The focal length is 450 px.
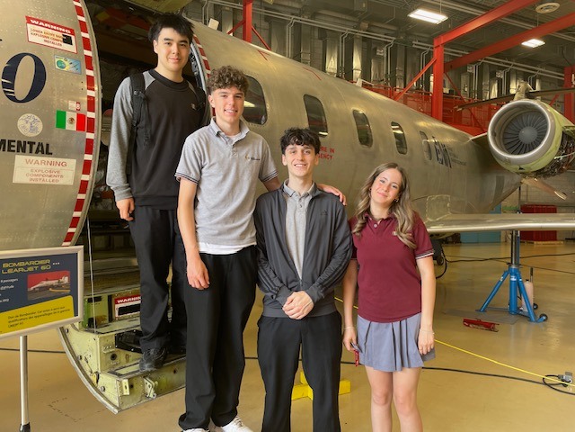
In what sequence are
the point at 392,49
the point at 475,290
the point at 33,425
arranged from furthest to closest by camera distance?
the point at 392,49 → the point at 475,290 → the point at 33,425

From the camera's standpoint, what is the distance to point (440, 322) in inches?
301

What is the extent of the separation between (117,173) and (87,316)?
1257 millimetres

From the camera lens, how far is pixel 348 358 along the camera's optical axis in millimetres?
5746

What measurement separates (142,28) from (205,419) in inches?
156

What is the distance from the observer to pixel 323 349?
2805 millimetres

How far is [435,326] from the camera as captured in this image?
24.2ft

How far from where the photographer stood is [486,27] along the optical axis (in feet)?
71.7

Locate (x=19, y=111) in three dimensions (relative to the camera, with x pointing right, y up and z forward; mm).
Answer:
(-1680, 656, 2840)

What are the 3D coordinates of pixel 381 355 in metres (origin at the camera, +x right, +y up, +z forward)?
(0.59, -0.87, 2.84)

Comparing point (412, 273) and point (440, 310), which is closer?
point (412, 273)

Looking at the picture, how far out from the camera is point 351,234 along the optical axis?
9.74 feet

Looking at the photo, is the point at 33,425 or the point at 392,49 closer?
the point at 33,425

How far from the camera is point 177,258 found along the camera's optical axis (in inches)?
130

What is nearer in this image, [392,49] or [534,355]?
[534,355]

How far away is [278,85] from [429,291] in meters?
3.48

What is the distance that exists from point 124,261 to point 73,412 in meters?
1.51

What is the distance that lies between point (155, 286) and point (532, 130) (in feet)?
29.0

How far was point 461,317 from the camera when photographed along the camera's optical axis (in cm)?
802

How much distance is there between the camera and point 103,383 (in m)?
3.27

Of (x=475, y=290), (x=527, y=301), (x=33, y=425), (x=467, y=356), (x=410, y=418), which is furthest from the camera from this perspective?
(x=475, y=290)

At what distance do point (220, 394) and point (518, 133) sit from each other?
8.88 m

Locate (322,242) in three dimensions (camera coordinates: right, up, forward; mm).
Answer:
(223, -166, 2846)
